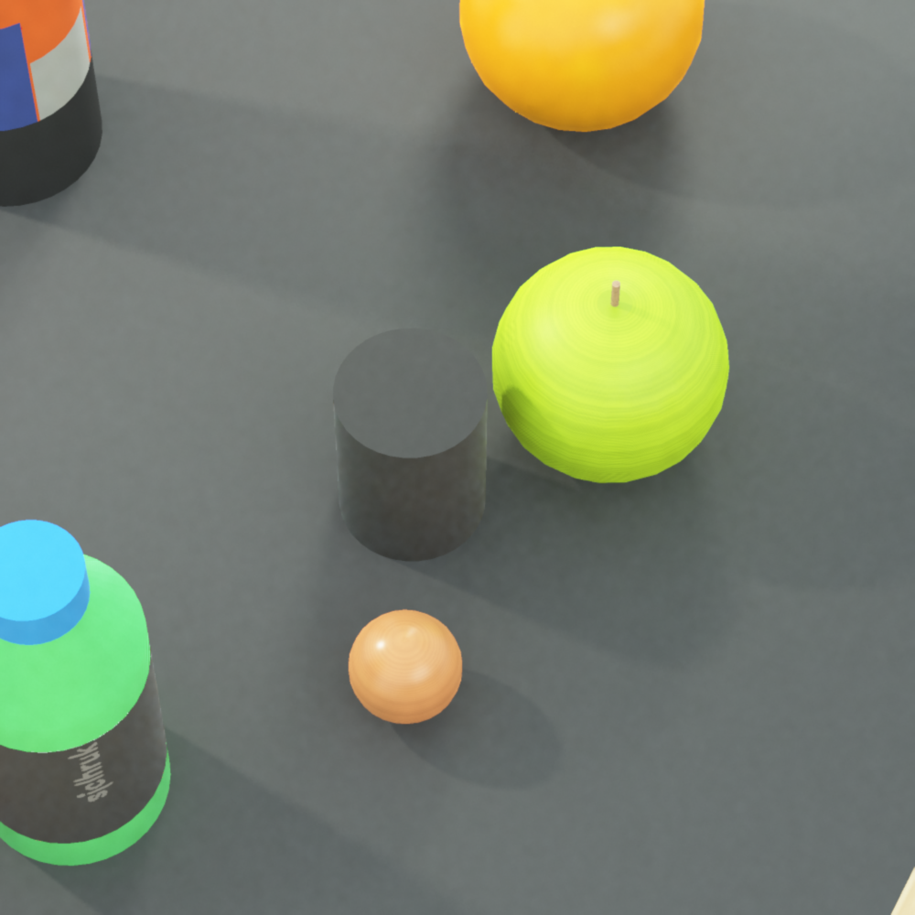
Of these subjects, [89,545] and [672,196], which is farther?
[672,196]

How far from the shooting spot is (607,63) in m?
0.997

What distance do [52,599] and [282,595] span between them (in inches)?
5.90

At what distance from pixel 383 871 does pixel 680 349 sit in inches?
6.89

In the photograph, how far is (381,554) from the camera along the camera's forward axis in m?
0.963

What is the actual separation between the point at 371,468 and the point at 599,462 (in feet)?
0.228

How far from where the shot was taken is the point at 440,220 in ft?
3.377

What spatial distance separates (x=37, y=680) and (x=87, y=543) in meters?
0.139

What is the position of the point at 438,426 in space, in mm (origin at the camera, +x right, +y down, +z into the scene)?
(-5, -9, 917)

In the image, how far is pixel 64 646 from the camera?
828mm

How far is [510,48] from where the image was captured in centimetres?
100.2

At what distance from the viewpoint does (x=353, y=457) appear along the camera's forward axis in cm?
92.5

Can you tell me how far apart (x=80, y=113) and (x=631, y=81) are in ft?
0.579

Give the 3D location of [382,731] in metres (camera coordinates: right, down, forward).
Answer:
(-0.022, 0.080, 0.932)

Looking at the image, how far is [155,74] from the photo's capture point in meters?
1.061

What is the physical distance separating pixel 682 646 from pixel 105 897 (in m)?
0.186

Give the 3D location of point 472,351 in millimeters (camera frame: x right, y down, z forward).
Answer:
(5, -33, 1003)

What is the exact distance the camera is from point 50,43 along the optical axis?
97.6cm

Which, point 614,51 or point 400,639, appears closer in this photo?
point 400,639

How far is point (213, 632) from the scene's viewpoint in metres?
0.950
